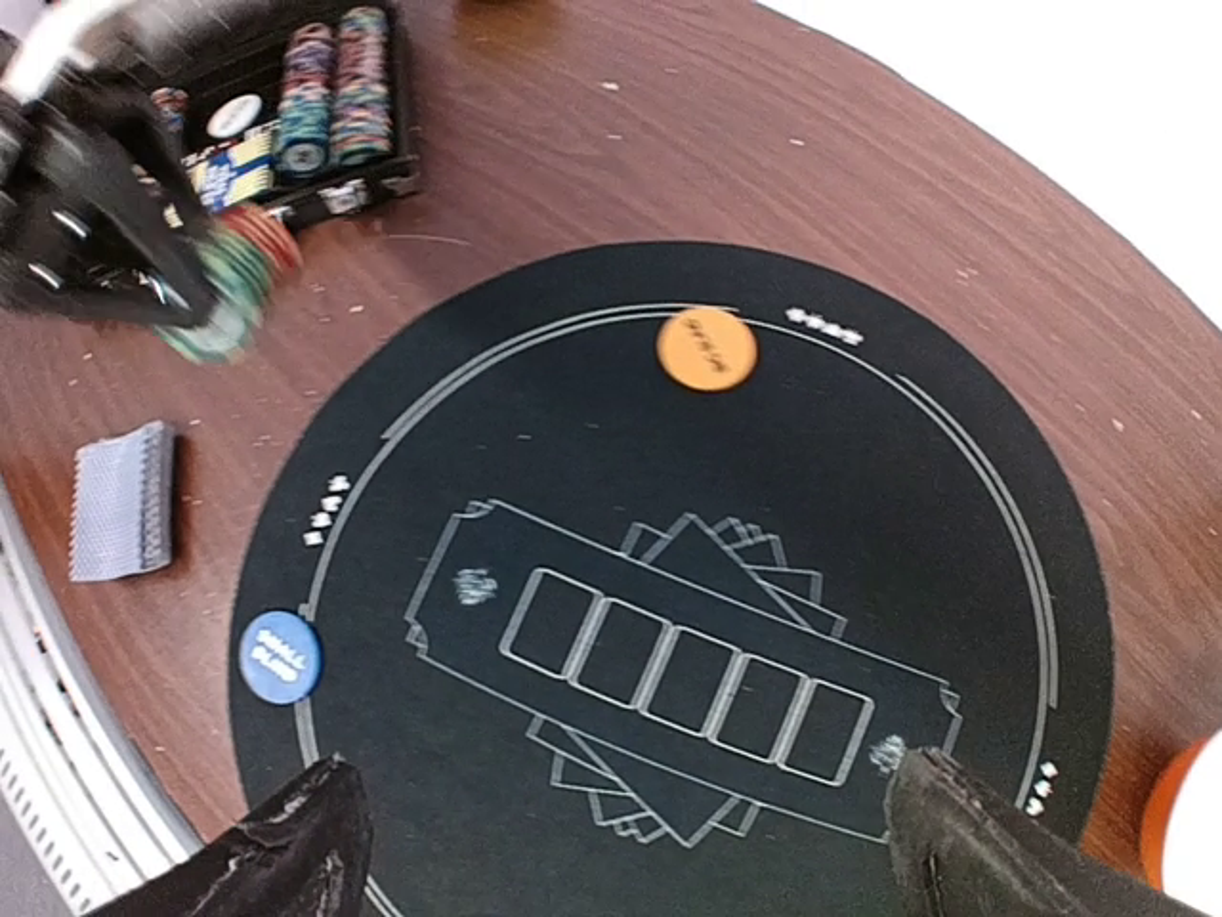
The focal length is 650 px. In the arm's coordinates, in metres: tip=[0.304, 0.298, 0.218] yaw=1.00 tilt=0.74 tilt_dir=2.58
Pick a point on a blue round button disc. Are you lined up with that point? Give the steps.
Blue round button disc: pixel (281, 650)
Where the gripper would land if it went straight down: (634, 716)
Gap right in the picture ≈ -0.180 m
Gap up in the picture ≈ 0.026 m
Picture right, in the arm's axes = (cos(yaw), sin(yaw)) = (cos(1.00), sin(1.00)) = (0.540, 0.841)
Picture up, in the arm's axes = (-sin(yaw), cos(yaw)) = (-0.841, 0.540)
Move = gap right * picture right + gap up * picture up = -0.180 * (0.540, 0.841) + 0.026 * (-0.841, 0.540) = (-0.119, -0.137) m
Target = tip + move = (0.304, 0.298) + (-0.119, -0.137) = (0.185, 0.161) m
Distance to move = sqrt((-0.119)^2 + (-0.137)^2) = 0.181 m
Lined up (within 0.02 m)? 0.181 >= 0.02, so no
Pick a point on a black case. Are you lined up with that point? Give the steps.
Black case: pixel (337, 191)
Where the gripper would land if it went straight down: (634, 716)
Gap right in the picture ≈ -0.175 m
Gap up in the picture ≈ 0.295 m
Picture right, in the arm's axes = (cos(yaw), sin(yaw)) = (cos(1.00), sin(1.00)) = (0.540, 0.841)
Picture up, in the arm's axes = (-sin(yaw), cos(yaw)) = (-0.841, 0.540)
Move = gap right * picture right + gap up * picture up = -0.175 * (0.540, 0.841) + 0.295 * (-0.841, 0.540) = (-0.343, 0.012) m
Target = tip + move = (0.304, 0.298) + (-0.343, 0.012) = (-0.039, 0.310) m
Distance to move = sqrt((-0.343)^2 + 0.012^2) = 0.343 m
Lined up (within 0.02 m)? 0.343 >= 0.02, so no
